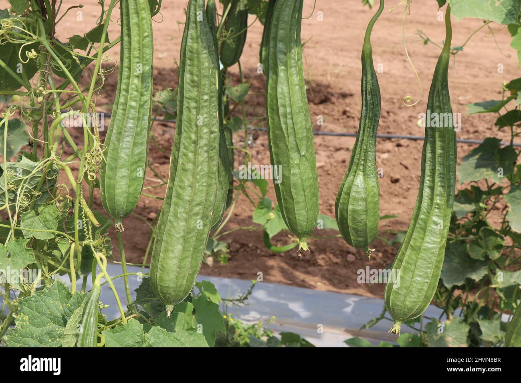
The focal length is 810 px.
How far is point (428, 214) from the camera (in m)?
0.911
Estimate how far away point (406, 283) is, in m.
0.909
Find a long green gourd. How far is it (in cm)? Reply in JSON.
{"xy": [427, 209], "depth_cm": 91.2}
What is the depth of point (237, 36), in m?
1.284
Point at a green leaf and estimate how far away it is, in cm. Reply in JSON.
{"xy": [43, 317], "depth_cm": 91.2}
